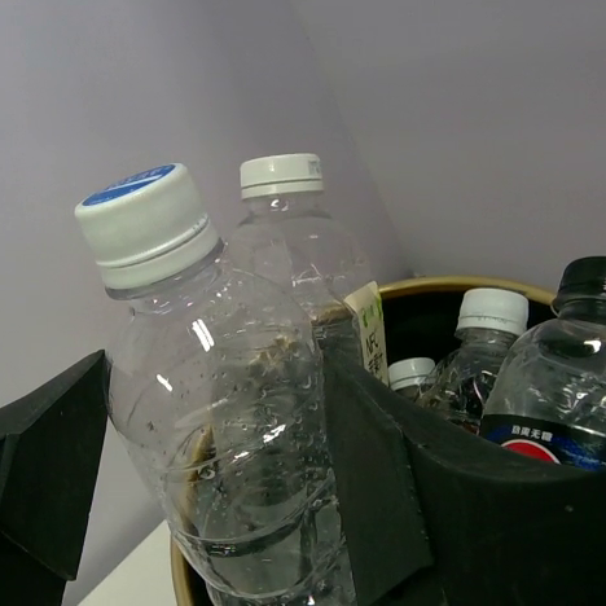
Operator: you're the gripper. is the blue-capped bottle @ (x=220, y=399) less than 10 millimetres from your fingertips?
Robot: Nope
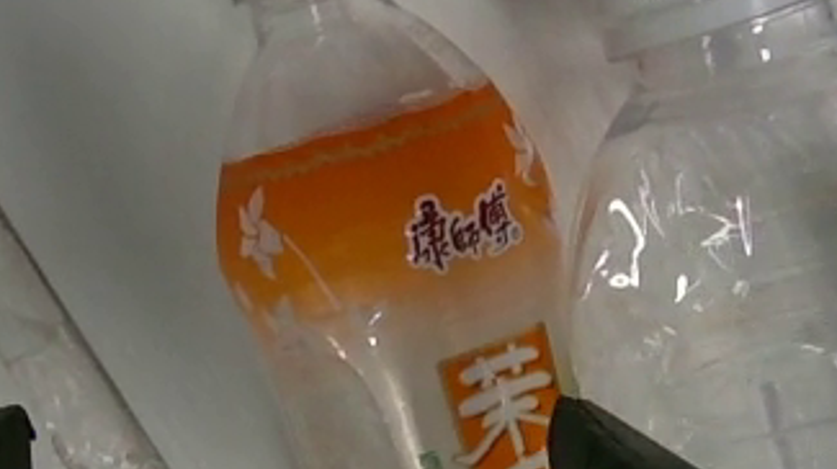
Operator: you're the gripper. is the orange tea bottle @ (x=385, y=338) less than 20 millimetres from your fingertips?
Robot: Nope
